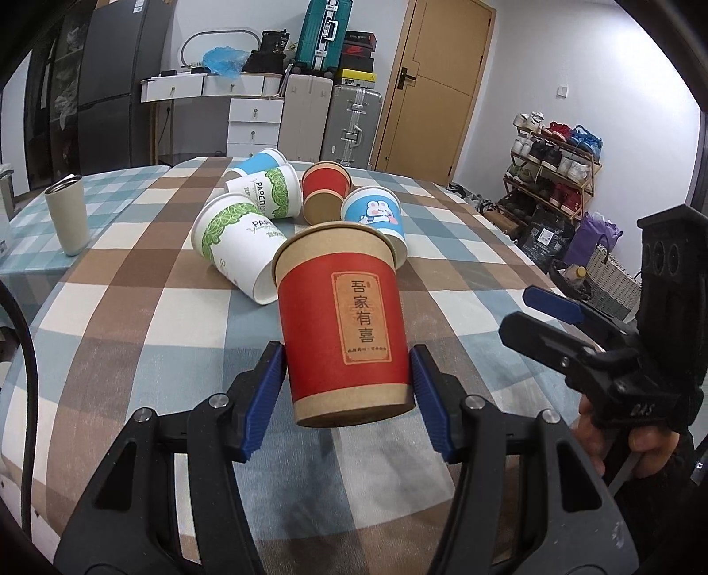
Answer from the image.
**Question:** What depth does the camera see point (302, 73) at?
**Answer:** 163.4 cm.

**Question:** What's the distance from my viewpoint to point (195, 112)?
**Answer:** Depth: 187.6 cm.

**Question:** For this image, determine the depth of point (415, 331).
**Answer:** The camera is 26.3 cm from point (415, 331).

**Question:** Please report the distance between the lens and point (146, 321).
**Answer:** I'd estimate 19.5 cm.

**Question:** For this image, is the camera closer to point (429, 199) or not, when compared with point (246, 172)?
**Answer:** nope

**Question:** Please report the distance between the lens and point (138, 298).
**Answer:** Depth: 21.1 cm.

